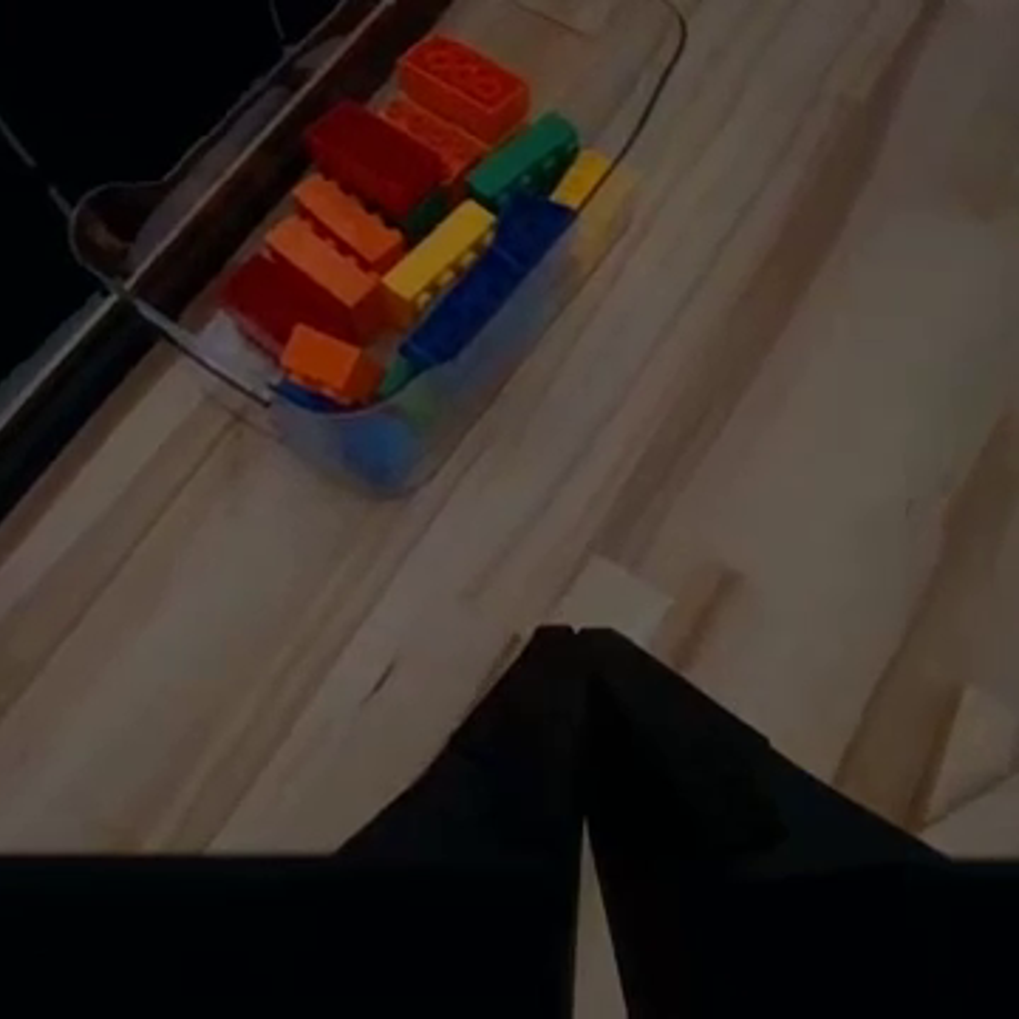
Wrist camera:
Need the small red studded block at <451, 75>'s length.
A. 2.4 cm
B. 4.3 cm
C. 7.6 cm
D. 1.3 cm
C. 7.6 cm
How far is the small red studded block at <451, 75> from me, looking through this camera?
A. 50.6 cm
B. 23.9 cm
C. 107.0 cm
A. 50.6 cm
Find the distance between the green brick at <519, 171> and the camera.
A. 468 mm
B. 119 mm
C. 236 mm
A. 468 mm
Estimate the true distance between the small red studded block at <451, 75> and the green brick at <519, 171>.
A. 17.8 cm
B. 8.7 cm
B. 8.7 cm
